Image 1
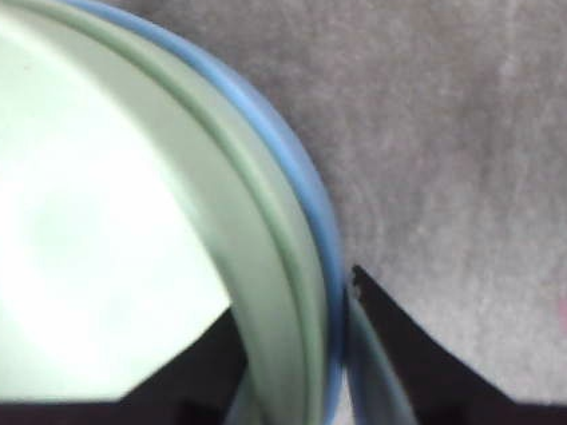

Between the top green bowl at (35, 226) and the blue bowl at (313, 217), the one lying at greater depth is the top green bowl.
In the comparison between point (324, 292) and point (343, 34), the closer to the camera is point (324, 292).
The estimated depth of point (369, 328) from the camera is 10.3cm.
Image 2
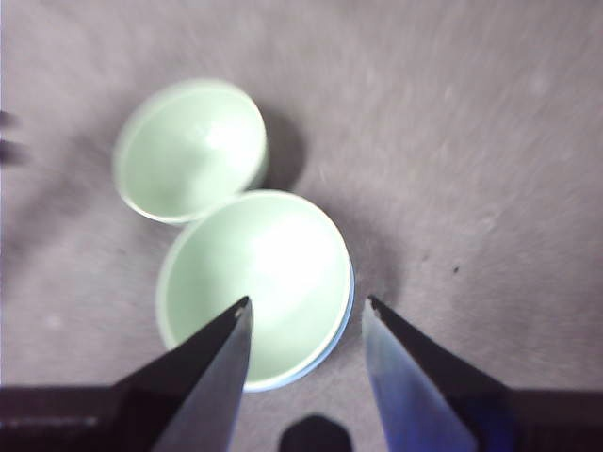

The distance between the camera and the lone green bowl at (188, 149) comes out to 41.0cm.
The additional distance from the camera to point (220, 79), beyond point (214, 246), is 12.4cm.
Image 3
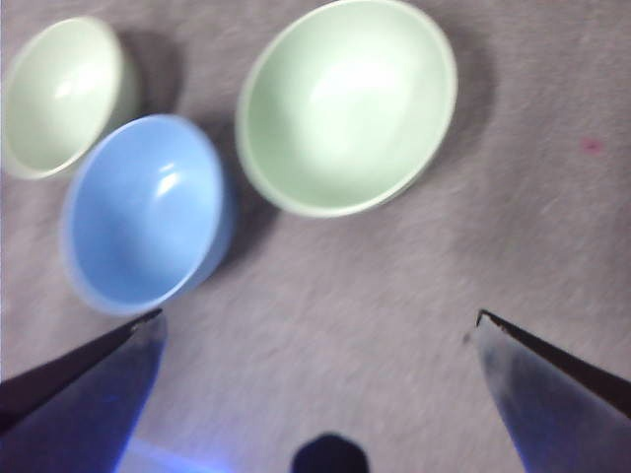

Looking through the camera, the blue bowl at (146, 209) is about 36.9cm away.
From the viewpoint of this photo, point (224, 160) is 36.0cm away.
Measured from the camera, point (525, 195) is 27.1cm away.
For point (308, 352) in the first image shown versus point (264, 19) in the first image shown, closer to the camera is point (308, 352) in the first image shown.
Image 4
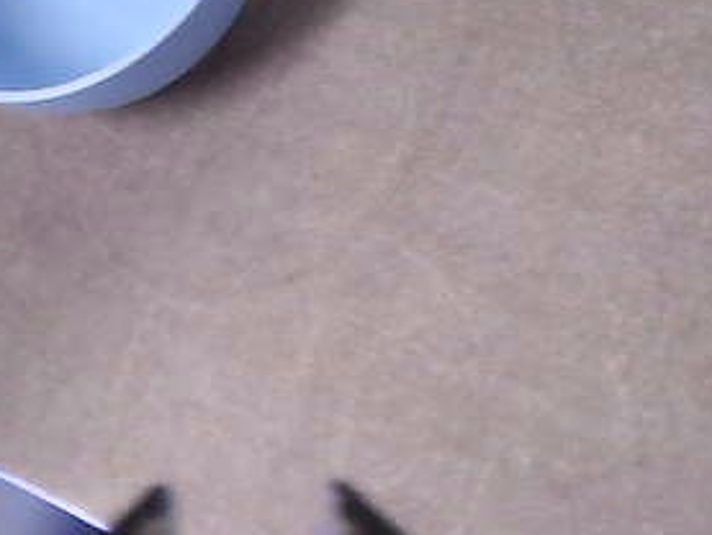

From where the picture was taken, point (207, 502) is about 34.3cm away.
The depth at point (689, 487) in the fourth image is 30.9cm.
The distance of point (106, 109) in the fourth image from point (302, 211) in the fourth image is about 6.8cm.
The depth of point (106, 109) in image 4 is 34.9cm.
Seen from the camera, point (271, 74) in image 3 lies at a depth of 31.2cm.
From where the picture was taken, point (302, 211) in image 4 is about 35.8cm away.
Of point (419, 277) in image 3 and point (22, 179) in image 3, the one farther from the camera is point (22, 179) in image 3.
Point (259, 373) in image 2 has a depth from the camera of 27.6cm.
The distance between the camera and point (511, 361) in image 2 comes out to 29.1cm.
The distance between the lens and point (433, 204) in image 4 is 34.7cm.
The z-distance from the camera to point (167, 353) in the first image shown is 16.2cm.
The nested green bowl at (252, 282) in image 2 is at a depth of 35.1cm.
